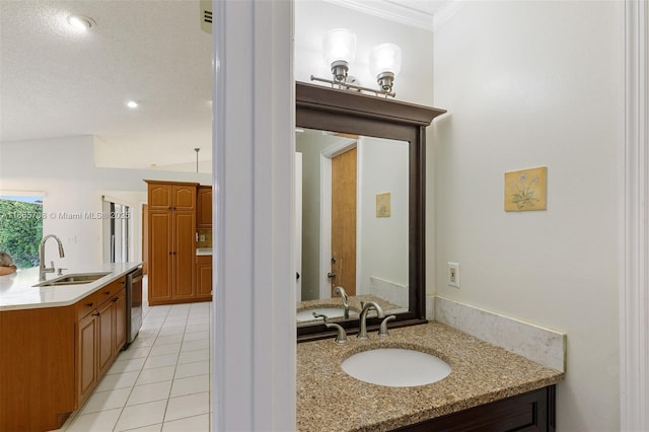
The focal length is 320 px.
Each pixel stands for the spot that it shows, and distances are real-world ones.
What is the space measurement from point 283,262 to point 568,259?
42.4 inches

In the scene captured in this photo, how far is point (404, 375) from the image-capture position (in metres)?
1.31

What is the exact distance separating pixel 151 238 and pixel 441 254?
503cm

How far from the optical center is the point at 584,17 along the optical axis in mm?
1048

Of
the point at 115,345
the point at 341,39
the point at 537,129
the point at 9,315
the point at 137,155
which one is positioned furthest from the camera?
the point at 137,155

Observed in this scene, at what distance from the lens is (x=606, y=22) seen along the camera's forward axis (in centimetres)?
99

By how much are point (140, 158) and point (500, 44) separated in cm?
747

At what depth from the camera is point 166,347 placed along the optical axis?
353cm

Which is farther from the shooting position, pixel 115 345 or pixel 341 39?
pixel 115 345

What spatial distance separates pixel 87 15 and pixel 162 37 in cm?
51

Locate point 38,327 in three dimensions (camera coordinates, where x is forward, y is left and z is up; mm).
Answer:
(2080, 1857, -720)

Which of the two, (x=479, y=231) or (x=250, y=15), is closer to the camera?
(x=250, y=15)

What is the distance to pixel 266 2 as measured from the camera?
1.54ft

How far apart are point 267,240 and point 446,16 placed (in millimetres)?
1659

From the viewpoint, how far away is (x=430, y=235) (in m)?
1.65

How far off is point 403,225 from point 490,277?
0.45m

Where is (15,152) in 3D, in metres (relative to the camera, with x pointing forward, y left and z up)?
(5.05, 4.86, 1.00)

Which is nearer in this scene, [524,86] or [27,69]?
[524,86]

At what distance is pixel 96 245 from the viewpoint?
17.6 ft

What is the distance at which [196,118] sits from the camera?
15.8 ft

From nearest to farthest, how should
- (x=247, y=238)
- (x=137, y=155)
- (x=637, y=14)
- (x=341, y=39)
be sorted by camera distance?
(x=247, y=238), (x=637, y=14), (x=341, y=39), (x=137, y=155)

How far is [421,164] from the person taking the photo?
5.21 ft

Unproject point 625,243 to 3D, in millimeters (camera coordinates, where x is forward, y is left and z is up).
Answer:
(936, -877, -81)
